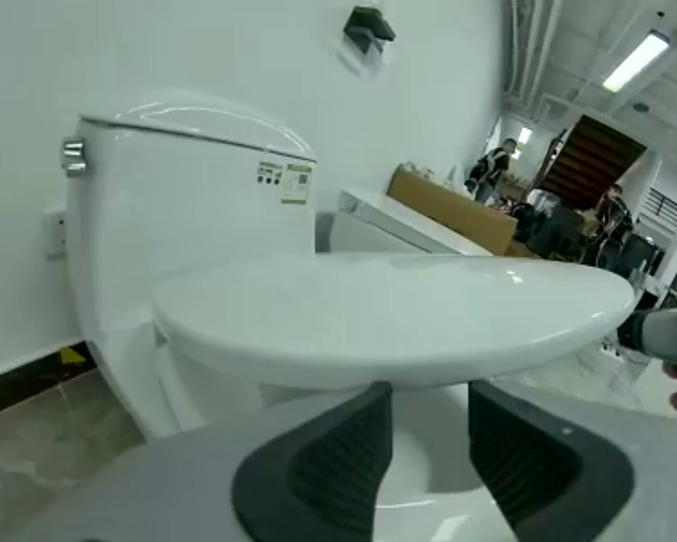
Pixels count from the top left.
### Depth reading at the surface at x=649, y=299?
2.18 metres

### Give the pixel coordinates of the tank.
x=189, y=202

